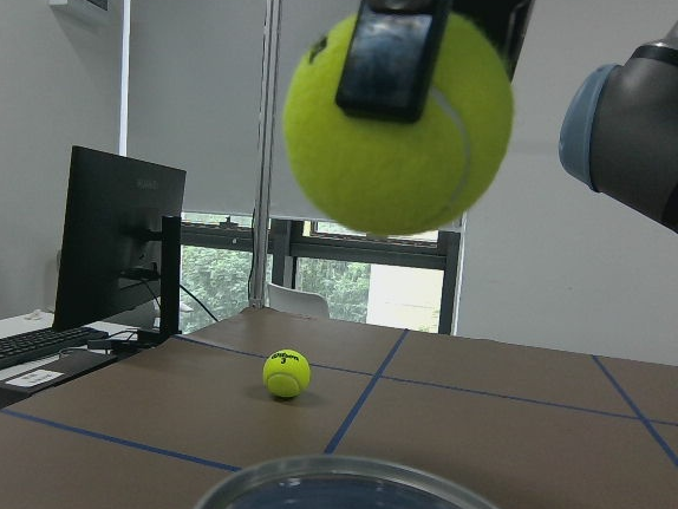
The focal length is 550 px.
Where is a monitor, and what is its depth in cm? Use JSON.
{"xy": [119, 259], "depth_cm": 109.3}
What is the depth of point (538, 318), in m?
2.302
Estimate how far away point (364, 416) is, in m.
0.744
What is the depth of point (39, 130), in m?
2.320
